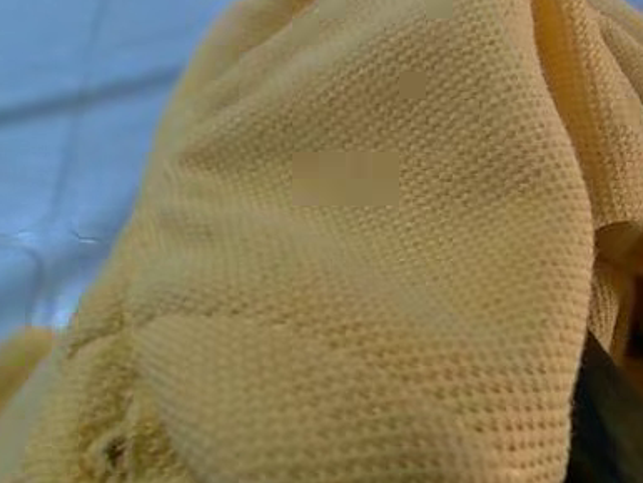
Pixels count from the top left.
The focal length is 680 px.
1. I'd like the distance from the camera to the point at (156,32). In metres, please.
That's 0.296 metres.
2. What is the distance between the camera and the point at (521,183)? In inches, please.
The depth is 2.6 inches.
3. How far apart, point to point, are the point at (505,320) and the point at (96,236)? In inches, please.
The distance is about 6.5 inches.
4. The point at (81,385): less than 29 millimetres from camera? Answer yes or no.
No
